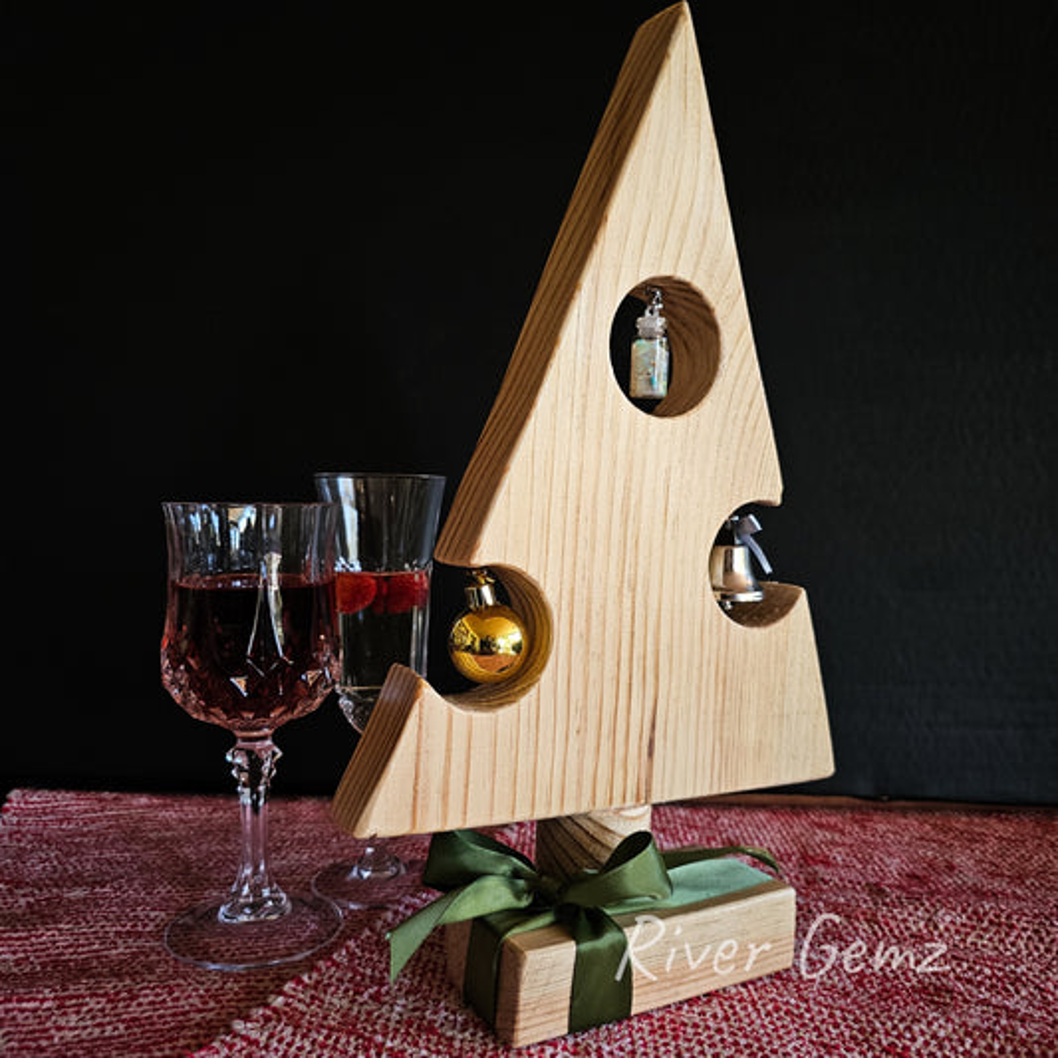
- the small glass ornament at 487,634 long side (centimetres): 3.9
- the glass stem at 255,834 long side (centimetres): 7.0
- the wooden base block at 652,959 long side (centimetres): 11.9
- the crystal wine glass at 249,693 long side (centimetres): 17.3
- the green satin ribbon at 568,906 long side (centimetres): 13.4
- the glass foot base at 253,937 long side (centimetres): 6.6
